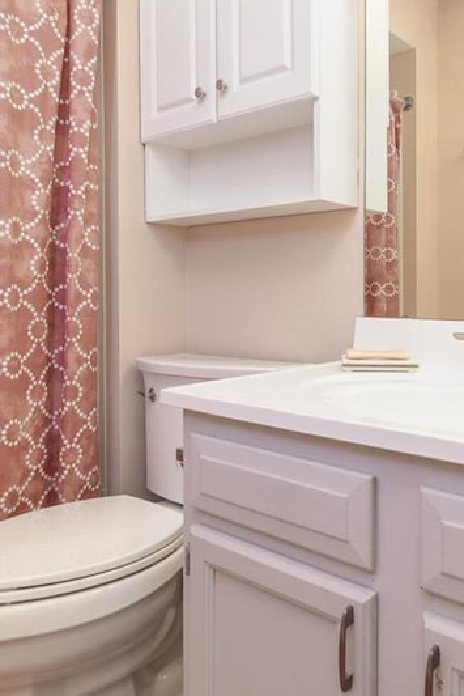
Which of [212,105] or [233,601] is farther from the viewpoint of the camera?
[212,105]

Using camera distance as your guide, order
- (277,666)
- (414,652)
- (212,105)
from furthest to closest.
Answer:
(212,105) → (277,666) → (414,652)

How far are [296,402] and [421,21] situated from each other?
0.95m

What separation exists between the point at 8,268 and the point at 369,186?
3.10ft

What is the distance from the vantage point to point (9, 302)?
5.12 feet

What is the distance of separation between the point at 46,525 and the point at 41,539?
0.08 metres

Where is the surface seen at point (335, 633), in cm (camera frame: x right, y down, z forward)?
(14, 38, 82)

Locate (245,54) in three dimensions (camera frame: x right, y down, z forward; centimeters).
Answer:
(3, -73, 137)

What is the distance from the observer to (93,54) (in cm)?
162

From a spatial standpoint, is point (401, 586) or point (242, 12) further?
point (242, 12)

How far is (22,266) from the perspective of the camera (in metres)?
1.58

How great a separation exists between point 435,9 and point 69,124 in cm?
101

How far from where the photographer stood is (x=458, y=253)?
1.22 meters

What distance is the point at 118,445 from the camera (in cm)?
178

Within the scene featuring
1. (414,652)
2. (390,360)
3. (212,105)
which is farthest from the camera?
(212,105)

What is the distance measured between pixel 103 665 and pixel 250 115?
125 cm

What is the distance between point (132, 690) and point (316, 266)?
1045 millimetres

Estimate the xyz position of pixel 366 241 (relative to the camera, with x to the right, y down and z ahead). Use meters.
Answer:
(0.34, -0.27, 1.39)

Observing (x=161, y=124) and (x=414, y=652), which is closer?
(x=414, y=652)

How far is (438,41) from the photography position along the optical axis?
120 cm

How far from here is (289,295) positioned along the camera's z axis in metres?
1.58

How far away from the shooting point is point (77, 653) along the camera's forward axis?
115 centimetres

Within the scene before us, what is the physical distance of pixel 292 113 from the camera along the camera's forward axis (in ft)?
4.50
